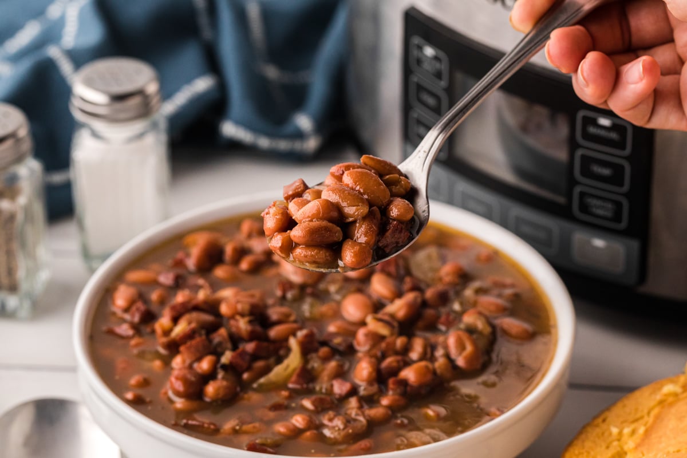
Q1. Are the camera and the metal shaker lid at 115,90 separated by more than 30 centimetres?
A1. yes

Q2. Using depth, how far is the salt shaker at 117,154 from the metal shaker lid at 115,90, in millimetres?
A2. 40 millimetres

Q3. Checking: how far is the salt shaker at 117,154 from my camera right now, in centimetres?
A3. 65.8 centimetres

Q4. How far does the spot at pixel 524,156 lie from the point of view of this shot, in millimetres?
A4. 598 millimetres

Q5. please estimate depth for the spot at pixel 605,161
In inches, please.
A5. 22.5 inches

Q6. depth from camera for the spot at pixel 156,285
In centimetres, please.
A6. 58.3 centimetres

